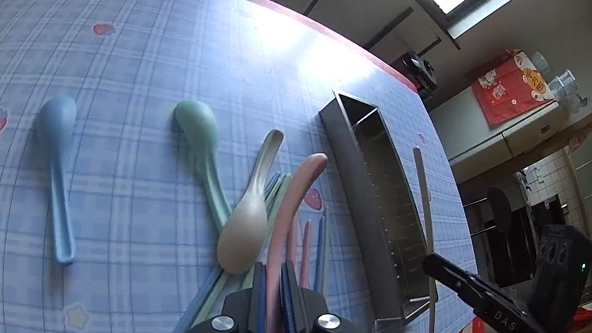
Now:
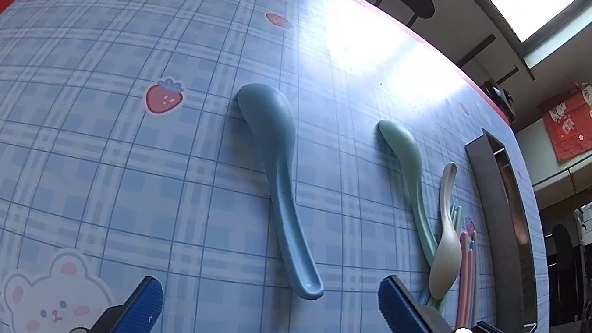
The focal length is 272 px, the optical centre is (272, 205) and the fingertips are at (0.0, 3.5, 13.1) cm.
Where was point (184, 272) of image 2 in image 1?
out of view
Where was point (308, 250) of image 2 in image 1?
[69, 227]
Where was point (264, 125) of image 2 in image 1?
[45, 133]
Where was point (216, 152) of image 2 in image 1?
[19, 160]
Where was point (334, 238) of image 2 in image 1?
[102, 216]
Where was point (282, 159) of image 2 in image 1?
[54, 157]
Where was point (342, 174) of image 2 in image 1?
[118, 159]
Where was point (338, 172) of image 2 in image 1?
[114, 159]
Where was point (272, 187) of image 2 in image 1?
[49, 180]
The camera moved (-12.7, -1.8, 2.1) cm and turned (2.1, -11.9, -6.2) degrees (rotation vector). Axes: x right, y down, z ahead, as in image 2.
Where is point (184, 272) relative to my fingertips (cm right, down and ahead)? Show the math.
Match in image 1: out of view, so can't triangulate
Depth ~ 13.0 cm
Right of the camera ~ -4.4 cm
Down from the camera ~ 3.4 cm
From the fingertips = (right, down, depth) - fingertips = (-4.4, 3.4, 13.0) - (0.0, 3.5, 13.1) = (-4.4, -0.1, -0.1) cm
Between the fingers? maybe
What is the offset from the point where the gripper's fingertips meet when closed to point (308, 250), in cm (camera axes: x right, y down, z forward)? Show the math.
Match in image 1: (69, 227)
Lens distortion: too large to triangulate
Depth ~ 15.1 cm
Right of the camera = (x - centre x) * depth / focal length = (308 - 272) * 15.1 / 272 = 2.0 cm
Down from the camera = (y - centre y) * depth / focal length = (250 - 205) * 15.1 / 272 = 2.5 cm
From the fingertips = (right, down, depth) - fingertips = (2.0, 2.5, 15.1) - (0.0, 3.5, 13.1) = (2.0, -1.0, 2.0) cm
Between the fingers? no
